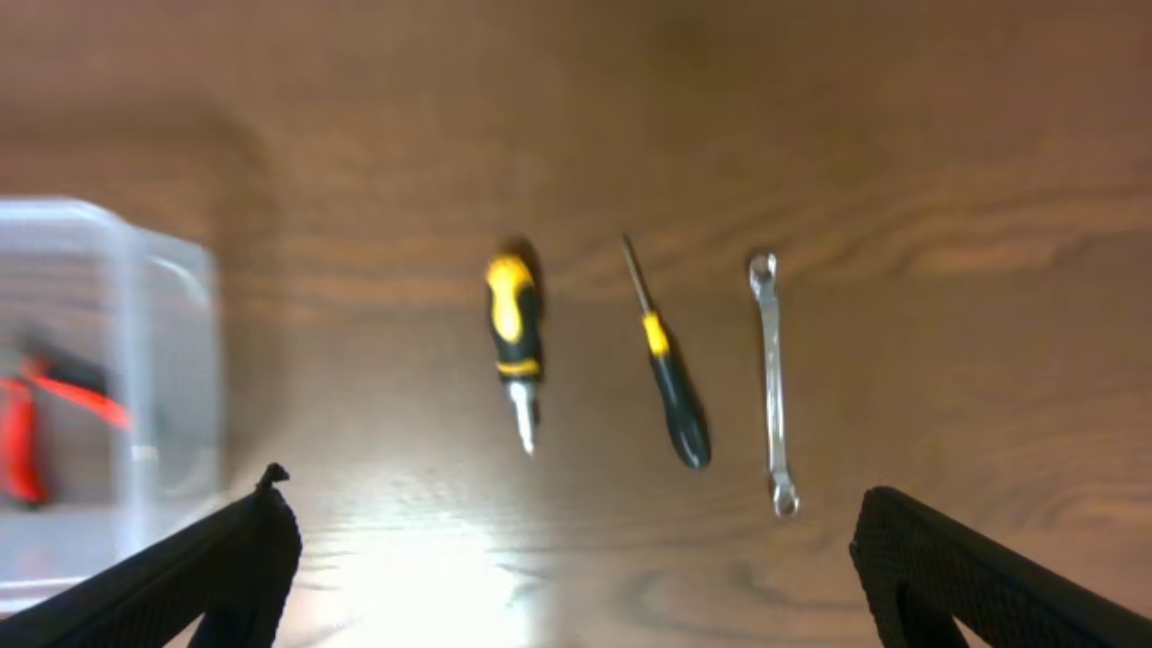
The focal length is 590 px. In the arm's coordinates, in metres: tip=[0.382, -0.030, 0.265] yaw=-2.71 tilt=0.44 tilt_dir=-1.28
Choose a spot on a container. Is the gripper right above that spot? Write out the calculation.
Container: pixel (105, 281)
Where the gripper would land: (544, 377)
Gap right in the image ≈ -0.274 m
Gap up in the image ≈ 0.058 m
Image right, in the arm's axes = (cos(yaw), sin(yaw)) = (cos(-2.71), sin(-2.71)) = (-0.908, -0.418)
Image up, in the arm's axes = (-sin(yaw), cos(yaw)) = (0.418, -0.908)
Move = gap right * image right + gap up * image up = -0.274 * (-0.908, -0.418) + 0.058 * (0.418, -0.908) = (0.273, 0.062) m
New position = tip + move = (0.382, -0.030) + (0.273, 0.062) = (0.655, 0.032) m
Distance to move = sqrt(0.273^2 + 0.062^2) = 0.280 m
Lined up (within 0.02 m)? 0.280 >= 0.02, so no
